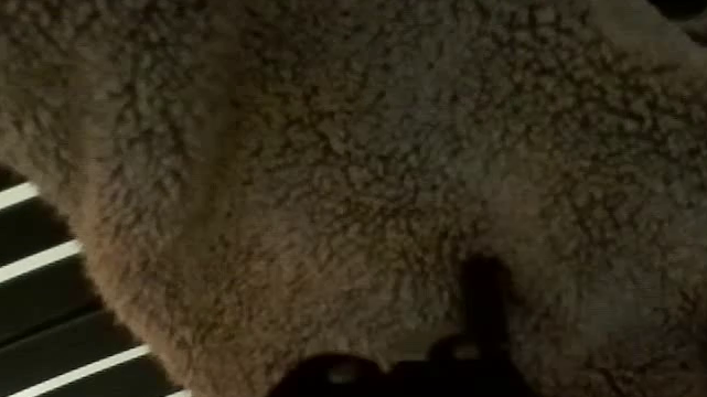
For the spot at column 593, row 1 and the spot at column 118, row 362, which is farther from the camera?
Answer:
That's the spot at column 118, row 362.
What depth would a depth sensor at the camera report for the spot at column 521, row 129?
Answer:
I'd say 15.6cm.
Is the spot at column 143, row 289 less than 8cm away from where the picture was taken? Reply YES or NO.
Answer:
NO
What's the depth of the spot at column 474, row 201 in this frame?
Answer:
I'd say 15.8cm.
